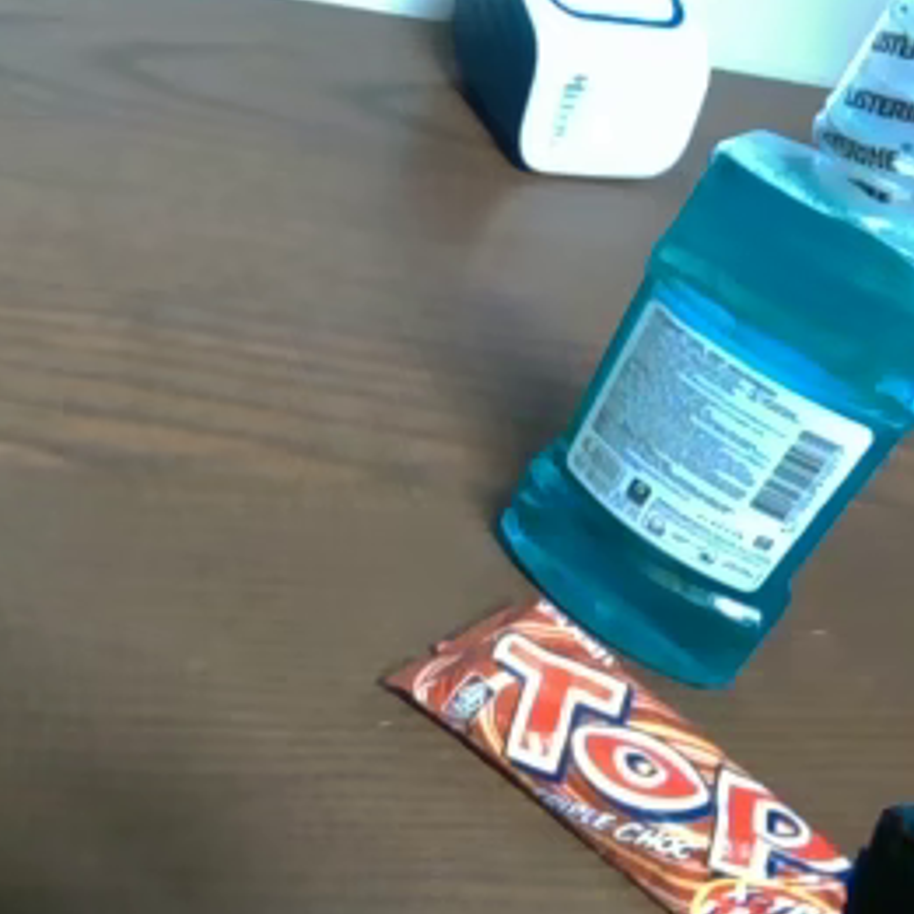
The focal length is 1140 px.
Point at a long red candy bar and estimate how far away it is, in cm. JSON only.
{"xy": [523, 688], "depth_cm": 28.3}
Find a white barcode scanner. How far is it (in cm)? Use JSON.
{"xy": [579, 40], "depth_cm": 46.6}
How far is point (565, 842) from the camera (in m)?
0.268
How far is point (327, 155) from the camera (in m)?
0.477
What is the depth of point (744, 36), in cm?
64.1
